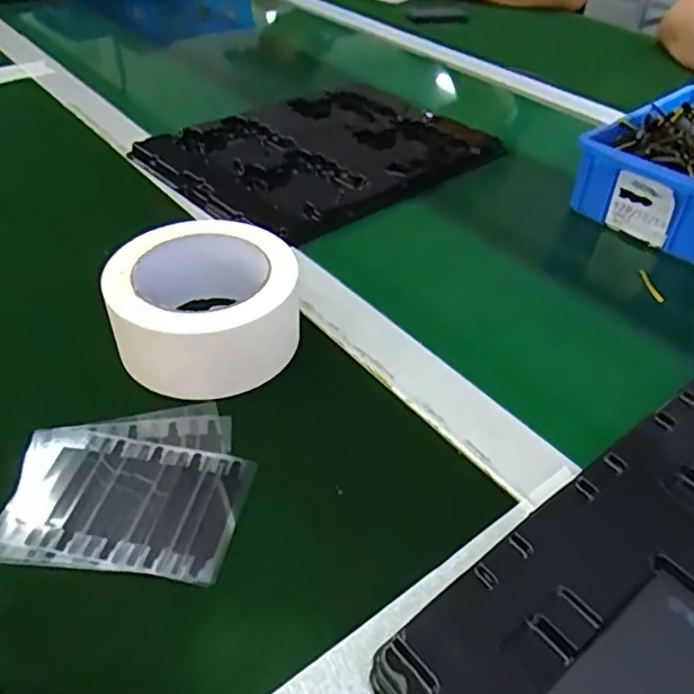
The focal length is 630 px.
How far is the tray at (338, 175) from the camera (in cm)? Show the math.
Edge pixels: (130, 157), (502, 145)
Actual span ≈ 36.5 cm
Span in pixels = √((502 - 130)² + (157 - 145)²) = 372 px
Depth = focal length × actual span / span in pixels = 630 × 36.5 / 372 = 61.8 cm
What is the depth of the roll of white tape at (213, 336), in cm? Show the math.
Edge pixels: (102, 297), (299, 297)
Actual span ≈ 12.2 cm
Span in pixels = 299 - 102 = 197 px
Depth = focal length × actual span / span in pixels = 630 × 12.2 / 197 = 39.0 cm
